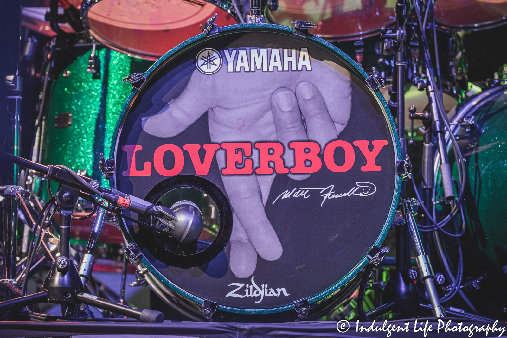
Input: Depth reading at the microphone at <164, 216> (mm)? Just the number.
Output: 1010
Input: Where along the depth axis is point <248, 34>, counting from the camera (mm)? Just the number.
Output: 1111
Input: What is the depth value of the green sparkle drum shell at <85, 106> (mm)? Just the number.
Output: 1389
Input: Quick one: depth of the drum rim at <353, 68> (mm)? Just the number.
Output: 1083
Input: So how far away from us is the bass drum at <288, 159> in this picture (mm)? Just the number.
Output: 1094
